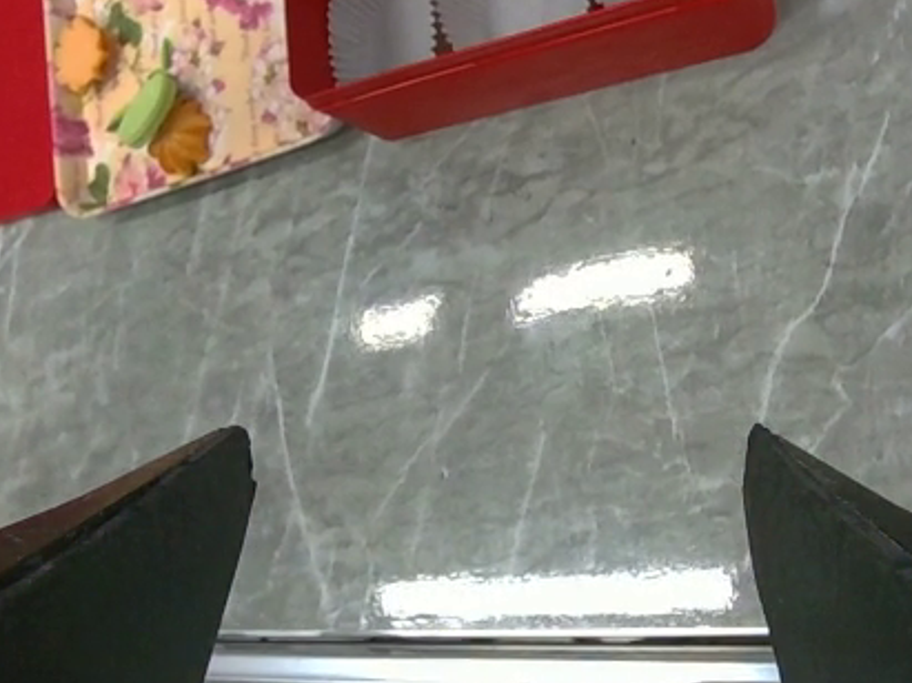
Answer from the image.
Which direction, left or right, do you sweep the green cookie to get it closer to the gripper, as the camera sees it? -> right
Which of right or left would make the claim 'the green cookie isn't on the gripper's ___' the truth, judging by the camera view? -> right
